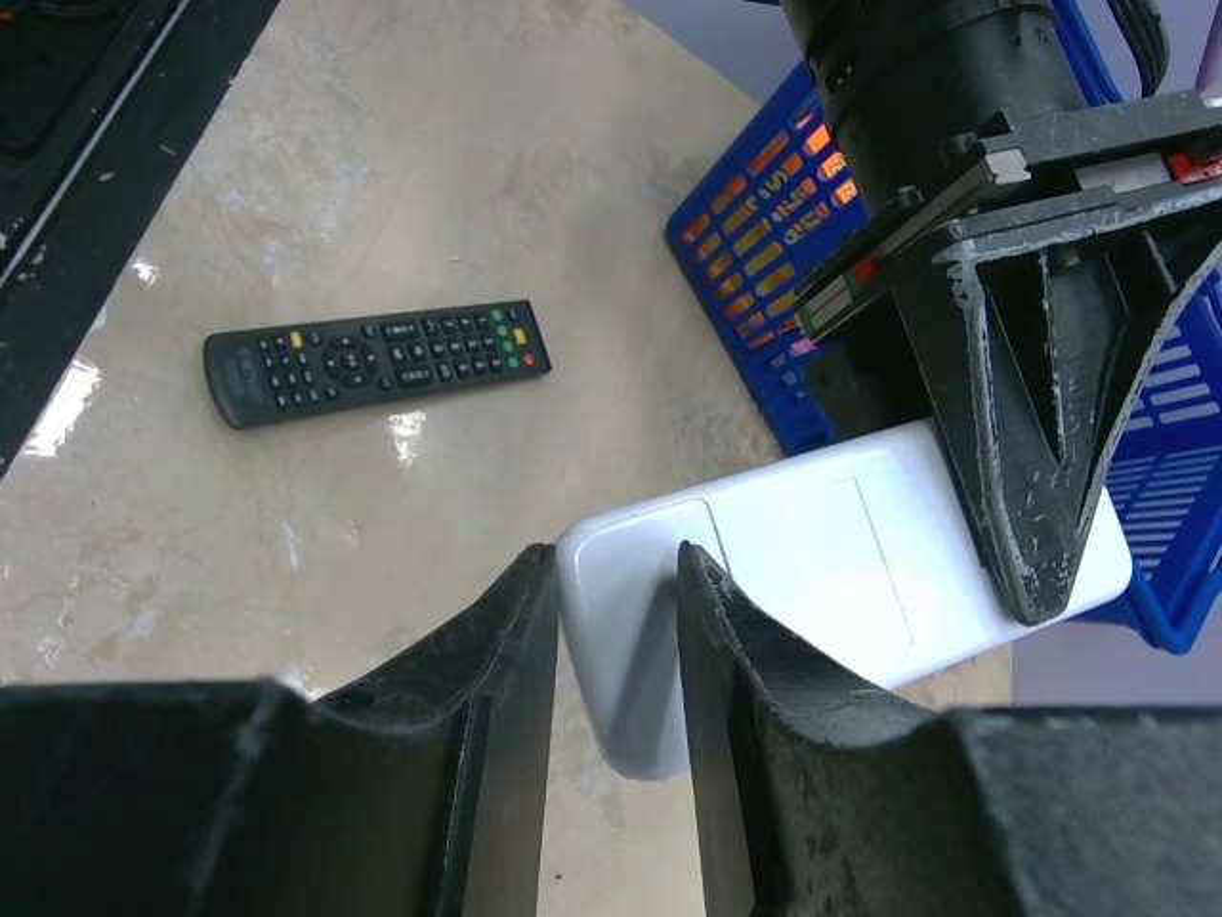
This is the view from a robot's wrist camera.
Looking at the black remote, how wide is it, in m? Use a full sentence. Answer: The black remote has a width of 0.044 meters.
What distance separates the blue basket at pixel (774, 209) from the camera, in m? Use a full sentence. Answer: From where the picture was taken, the blue basket at pixel (774, 209) is about 0.454 meters away.
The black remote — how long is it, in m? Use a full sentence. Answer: From one end to the other, the black remote is roughly 0.180 meters.
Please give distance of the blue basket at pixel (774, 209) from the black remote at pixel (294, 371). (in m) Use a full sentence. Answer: The segment joining the blue basket at pixel (774, 209) and the black remote at pixel (294, 371) has a length of 0.288 meters.
